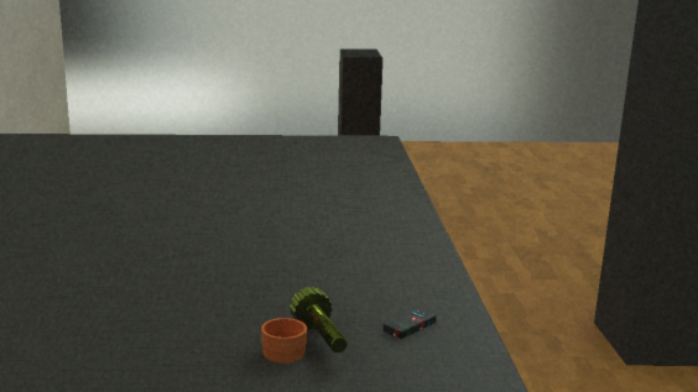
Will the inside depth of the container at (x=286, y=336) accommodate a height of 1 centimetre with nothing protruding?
Yes.
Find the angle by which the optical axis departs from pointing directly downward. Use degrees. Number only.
73
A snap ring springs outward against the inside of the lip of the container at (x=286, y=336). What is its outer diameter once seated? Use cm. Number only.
4
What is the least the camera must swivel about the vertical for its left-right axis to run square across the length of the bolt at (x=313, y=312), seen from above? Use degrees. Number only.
21
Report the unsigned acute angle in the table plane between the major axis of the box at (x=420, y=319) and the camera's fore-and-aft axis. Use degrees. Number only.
43
